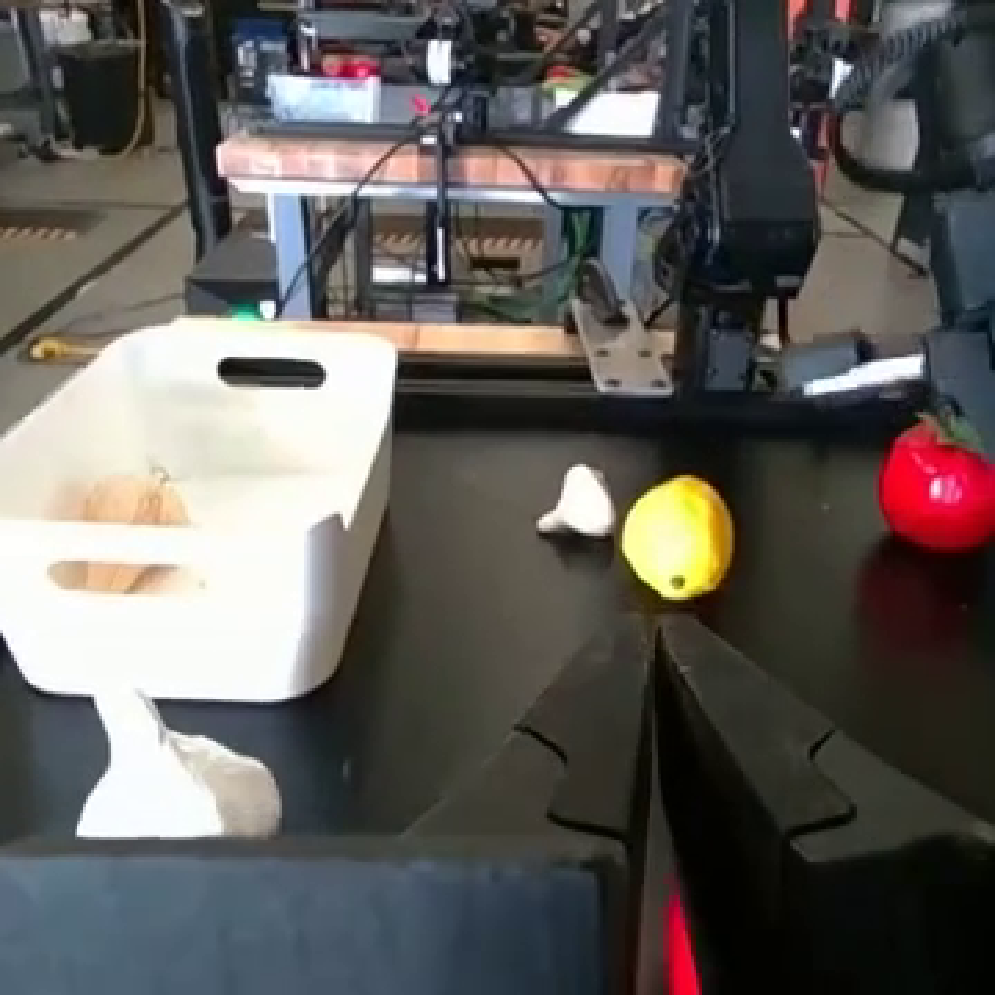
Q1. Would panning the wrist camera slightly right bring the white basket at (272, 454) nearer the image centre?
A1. no

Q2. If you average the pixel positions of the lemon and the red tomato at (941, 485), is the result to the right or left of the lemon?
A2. right

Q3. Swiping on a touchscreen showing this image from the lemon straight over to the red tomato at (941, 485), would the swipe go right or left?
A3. right

